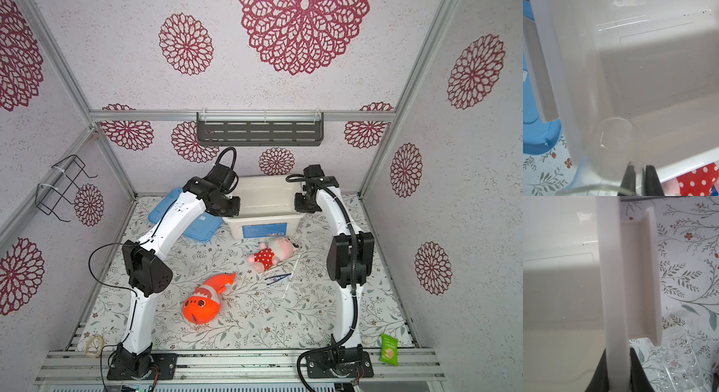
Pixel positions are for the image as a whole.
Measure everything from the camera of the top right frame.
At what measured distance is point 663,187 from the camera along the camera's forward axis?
0.793 ft

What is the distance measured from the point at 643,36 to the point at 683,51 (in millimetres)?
95

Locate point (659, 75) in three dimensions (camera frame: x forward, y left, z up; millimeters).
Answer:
(291, -83, 45)

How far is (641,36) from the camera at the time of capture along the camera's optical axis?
286mm

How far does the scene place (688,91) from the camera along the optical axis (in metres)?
0.29

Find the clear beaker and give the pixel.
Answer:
[603, 186]

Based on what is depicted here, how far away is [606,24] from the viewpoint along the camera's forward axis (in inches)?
10.94

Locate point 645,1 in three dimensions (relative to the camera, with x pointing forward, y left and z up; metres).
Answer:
(0.257, -0.047, 0.173)

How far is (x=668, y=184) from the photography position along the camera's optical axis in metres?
0.24

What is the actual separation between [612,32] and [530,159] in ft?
0.90

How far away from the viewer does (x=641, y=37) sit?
287mm

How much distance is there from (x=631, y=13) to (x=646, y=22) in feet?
0.12

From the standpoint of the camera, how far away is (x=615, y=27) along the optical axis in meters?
0.28

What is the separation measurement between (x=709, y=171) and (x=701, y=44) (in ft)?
0.81

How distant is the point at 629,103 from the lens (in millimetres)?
290
